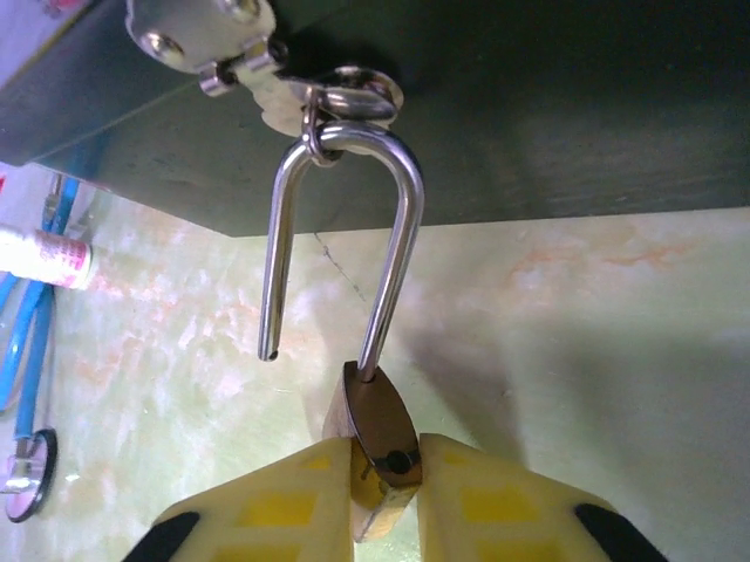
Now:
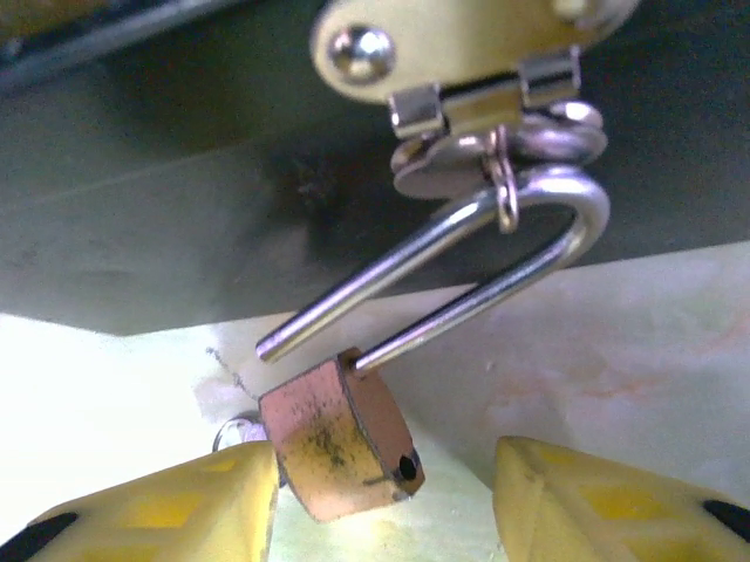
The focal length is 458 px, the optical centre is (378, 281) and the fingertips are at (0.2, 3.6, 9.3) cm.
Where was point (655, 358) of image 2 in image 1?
[690, 226]
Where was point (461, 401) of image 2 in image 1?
[492, 267]
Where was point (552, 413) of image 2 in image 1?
[573, 279]
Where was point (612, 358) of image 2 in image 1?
[642, 227]
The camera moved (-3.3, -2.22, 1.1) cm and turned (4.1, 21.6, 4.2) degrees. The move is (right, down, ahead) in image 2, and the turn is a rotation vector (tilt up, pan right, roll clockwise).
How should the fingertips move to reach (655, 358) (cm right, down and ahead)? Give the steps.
Match in image 1: (690, 226)
Lens distortion: small
With the camera's turn undone = (690, 226) rotated by (-4.1, -21.6, -4.2) degrees = (477, 252)
Shift in x = 477 - 655 = -178 px
Pixels from centre = 477 - 378 = 99 px
Depth = (focal length · move right - pixels from centre · move ahead) / shift = (458 · (-3.3) - 99 · 1.1) / (-178) = (-1511.4 - 108.9) / (-178) = -1620.3 / (-178) = 9.1 cm
Right of the camera = (x - centre x) · depth / focal length = (655 - 378) · 9.1 / 458 = 5.5 cm
Down from the camera = (y - centre y) · depth / focal length = (358 - 281) · 9.1 / 458 = 1.5 cm
Offset = (right, down, depth) - fingertips = (5.5, 1.5, 9.1) - (0.2, 3.6, 9.3) = (5.3, -2.1, -0.2) cm
Between the fingers? no
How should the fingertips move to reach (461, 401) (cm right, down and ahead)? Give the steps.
Match in image 1: (492, 267)
Lens distortion: small
With the camera's turn undone = (492, 267) rotated by (-4.1, -21.6, -4.2) degrees = (317, 298)
Shift in x = 317 - 461 = -144 px
Pixels from centre = 317 - 378 = -61 px
Depth = (focal length · move right - pixels from centre · move ahead) / shift = (458 · (-3.3) - (-61) · 1.1) / (-144) = (-1511.4 - (-67.1)) / (-144) = -1444.3 / (-144) = 10.0 cm
Right of the camera = (x - centre x) · depth / focal length = (461 - 378) · 10.0 / 458 = 1.8 cm
Down from the camera = (y - centre y) · depth / focal length = (401 - 281) · 10.0 / 458 = 2.6 cm
Offset = (right, down, depth) - fingertips = (1.8, 2.6, 10.0) - (0.2, 3.6, 9.3) = (1.6, -1.0, 0.7) cm
Between the fingers? maybe
